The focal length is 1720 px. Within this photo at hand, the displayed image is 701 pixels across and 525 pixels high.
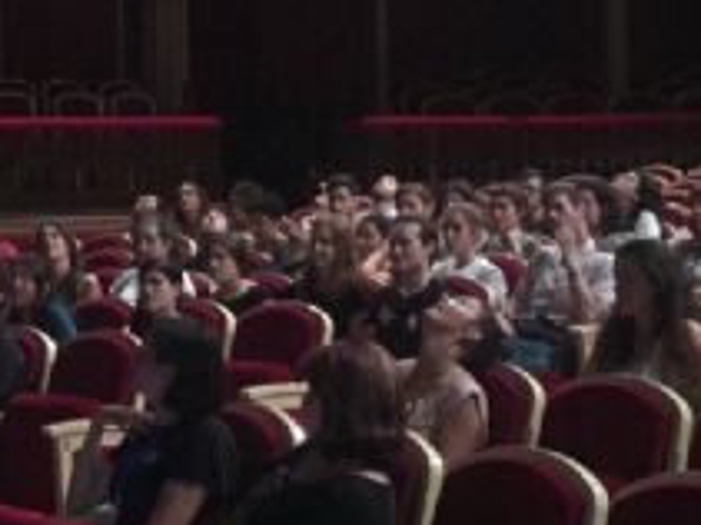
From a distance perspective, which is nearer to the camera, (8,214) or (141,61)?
(8,214)

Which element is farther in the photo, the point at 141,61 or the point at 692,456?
the point at 141,61

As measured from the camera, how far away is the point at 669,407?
3.99 m

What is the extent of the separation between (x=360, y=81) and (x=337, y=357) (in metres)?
13.5

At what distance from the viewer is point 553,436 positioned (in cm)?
427

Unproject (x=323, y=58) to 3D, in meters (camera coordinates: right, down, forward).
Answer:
(-0.26, -1.98, 16.64)

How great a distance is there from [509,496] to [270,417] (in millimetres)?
1131

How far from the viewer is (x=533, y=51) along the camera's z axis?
1713 cm

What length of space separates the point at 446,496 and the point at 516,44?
46.8 feet

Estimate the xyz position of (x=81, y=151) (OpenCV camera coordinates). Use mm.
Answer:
(-1901, -786, 12018)

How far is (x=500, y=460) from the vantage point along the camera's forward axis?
10.2 ft

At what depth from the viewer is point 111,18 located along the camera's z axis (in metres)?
15.6

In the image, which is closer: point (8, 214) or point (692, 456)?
point (692, 456)

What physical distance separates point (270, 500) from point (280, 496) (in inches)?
1.0

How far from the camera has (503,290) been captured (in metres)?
7.11

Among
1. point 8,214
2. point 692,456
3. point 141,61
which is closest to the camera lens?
point 692,456

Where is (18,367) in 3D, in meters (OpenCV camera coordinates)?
(-1.11, 0.35, 5.71)

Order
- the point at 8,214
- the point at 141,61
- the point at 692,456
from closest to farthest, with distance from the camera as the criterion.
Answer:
the point at 692,456 → the point at 8,214 → the point at 141,61

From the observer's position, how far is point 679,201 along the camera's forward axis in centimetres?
1039

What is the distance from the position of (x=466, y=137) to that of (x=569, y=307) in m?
7.63

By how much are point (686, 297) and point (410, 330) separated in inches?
59.1

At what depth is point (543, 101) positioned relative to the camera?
51.2ft

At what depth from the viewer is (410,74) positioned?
16807 millimetres
